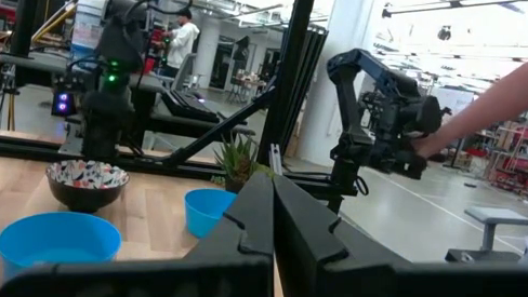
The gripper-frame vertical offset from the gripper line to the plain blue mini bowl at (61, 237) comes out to 20.3 centimetres down.
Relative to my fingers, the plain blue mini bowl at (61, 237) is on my left.
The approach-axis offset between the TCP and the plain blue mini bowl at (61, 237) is 24.3 centimetres.
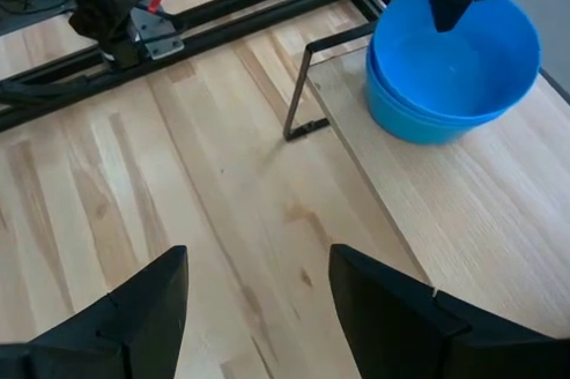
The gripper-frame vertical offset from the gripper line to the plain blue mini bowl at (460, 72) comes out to 4.8 centimetres up.
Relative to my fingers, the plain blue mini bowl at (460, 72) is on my right.
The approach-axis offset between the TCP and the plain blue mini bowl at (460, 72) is 23.1 centimetres.
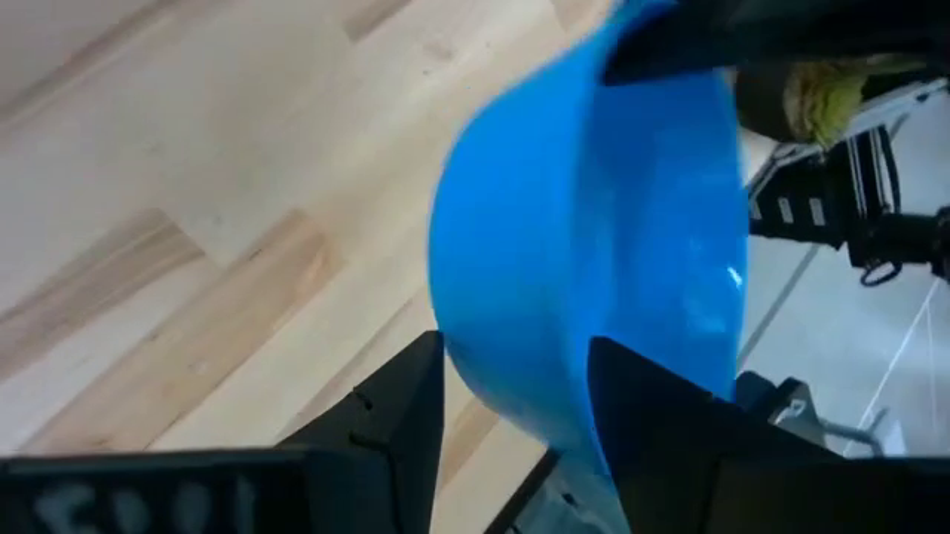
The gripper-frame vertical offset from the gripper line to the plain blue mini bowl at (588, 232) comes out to 1.1 centimetres up.
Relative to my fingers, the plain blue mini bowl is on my right.
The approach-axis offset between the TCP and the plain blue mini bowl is 6.6 centimetres.
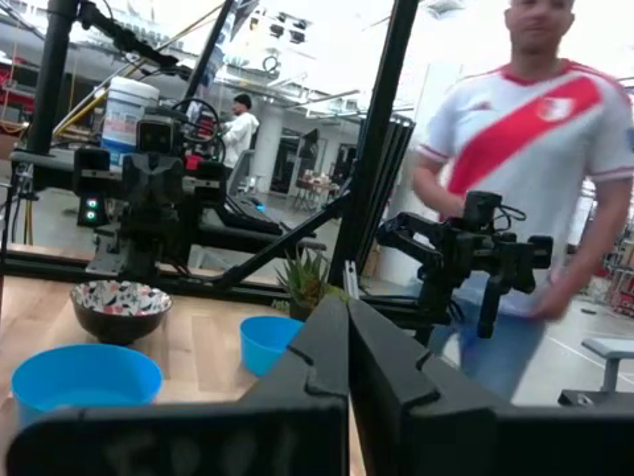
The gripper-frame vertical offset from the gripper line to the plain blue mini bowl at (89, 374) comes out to 20.3 centimetres down.
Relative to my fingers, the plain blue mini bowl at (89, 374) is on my left.
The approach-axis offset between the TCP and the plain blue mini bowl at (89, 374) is 24.2 centimetres.
